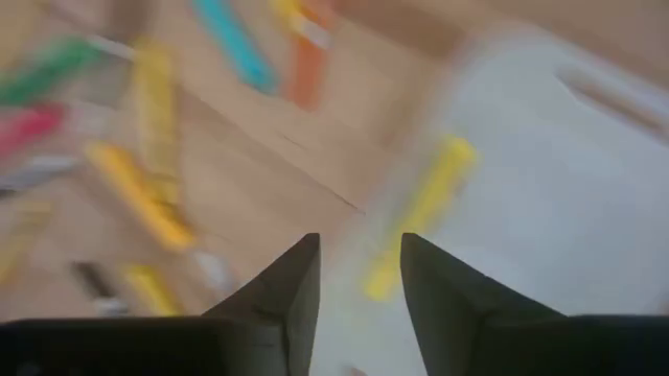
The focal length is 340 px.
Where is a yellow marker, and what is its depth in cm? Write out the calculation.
Position in the image: (454, 163)
Endpoints: (374, 299), (466, 141)
Span in the image = √((466 - 374)² + (299 - 141)²) = 183 px
Real span ≈ 13.2 cm
Depth = focal length × real span / span in the image = 340 × 13.2 / 183 = 24.5 cm
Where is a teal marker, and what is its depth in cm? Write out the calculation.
Position in the image: (222, 21)
Endpoints: (224, 52), (248, 36)
Span in the image = √((248 - 224)² + (52 - 36)²) = 29 px
Real span ≈ 2.5 cm
Depth = focal length × real span / span in the image = 340 × 2.5 / 29 = 29.3 cm
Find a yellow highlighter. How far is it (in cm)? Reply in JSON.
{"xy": [110, 158], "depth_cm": 32.0}
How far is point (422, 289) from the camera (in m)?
0.086
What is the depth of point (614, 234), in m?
0.208
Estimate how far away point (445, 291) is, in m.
0.073
